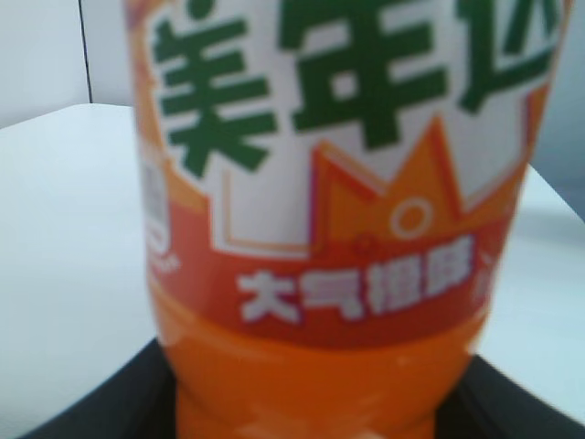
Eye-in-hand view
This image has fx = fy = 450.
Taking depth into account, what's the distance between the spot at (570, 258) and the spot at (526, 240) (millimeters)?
Estimated: 29 millimeters.

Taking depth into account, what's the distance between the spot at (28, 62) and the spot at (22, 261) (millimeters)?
Estimated: 365 millimeters.

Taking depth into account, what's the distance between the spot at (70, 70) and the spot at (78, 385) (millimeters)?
Estimated: 508 millimeters.

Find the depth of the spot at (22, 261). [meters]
I'd say 0.273 meters.

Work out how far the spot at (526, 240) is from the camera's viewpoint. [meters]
0.323 meters from the camera.

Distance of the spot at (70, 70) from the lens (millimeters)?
The spot at (70, 70) sits about 590 millimeters away.

